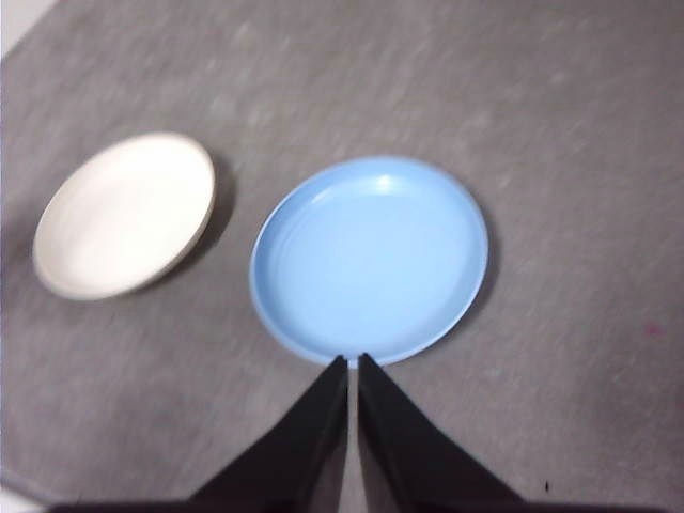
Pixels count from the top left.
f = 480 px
Find the distance between the blue plate at pixel (x=371, y=260) and the camera.
(a) 50.8 in (b) 34.9 in (c) 16.4 in (d) 23.9 in
c
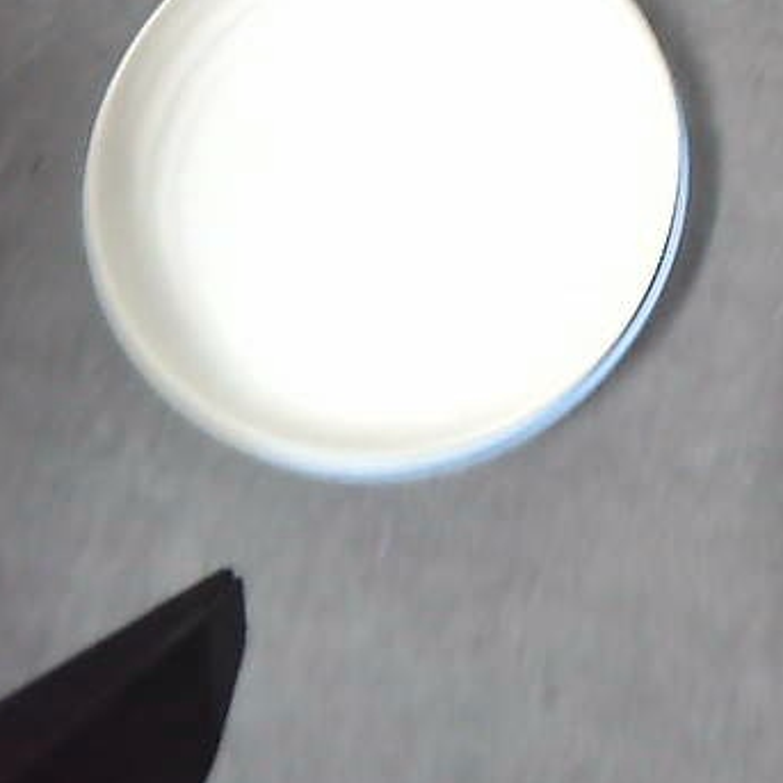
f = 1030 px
Find the distance between the blue plate at pixel (x=670, y=245) and the camera.
(a) 13.2 in (b) 8.8 in
a
